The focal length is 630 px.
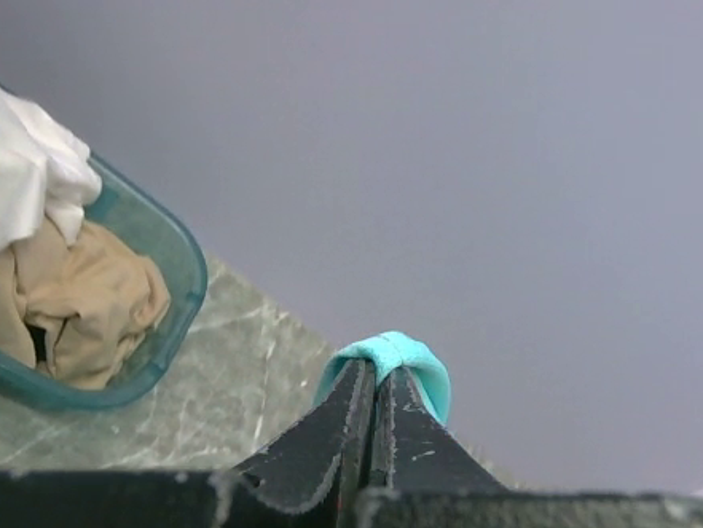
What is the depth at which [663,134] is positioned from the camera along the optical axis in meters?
0.618

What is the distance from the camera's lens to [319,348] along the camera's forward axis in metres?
0.849

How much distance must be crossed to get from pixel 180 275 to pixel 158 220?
6.2 cm

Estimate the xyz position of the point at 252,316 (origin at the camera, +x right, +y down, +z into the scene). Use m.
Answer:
(-0.123, 0.067, 0.800)

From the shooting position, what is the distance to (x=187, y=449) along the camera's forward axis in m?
0.638

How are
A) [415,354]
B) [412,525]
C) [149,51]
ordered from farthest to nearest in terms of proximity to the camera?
1. [149,51]
2. [415,354]
3. [412,525]

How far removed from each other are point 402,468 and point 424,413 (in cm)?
2.3

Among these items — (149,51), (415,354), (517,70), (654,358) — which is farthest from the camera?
(654,358)

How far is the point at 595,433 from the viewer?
904mm

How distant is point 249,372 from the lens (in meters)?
0.745

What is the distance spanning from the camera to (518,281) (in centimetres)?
76.0

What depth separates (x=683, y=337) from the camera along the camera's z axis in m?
0.767

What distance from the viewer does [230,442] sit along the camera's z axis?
676 millimetres

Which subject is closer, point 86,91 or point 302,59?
point 302,59

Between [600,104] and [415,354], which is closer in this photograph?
[415,354]

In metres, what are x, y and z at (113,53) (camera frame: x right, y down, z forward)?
(-0.244, -0.217, 0.677)

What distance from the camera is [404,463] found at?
8.2 centimetres

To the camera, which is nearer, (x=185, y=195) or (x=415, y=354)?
(x=415, y=354)

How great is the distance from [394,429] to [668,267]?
2.355ft

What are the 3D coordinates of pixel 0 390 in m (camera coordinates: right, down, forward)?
(-0.298, 0.108, 0.552)

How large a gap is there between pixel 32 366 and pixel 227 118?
1.058 ft

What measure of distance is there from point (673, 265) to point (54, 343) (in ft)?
2.139

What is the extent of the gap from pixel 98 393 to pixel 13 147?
0.198 metres
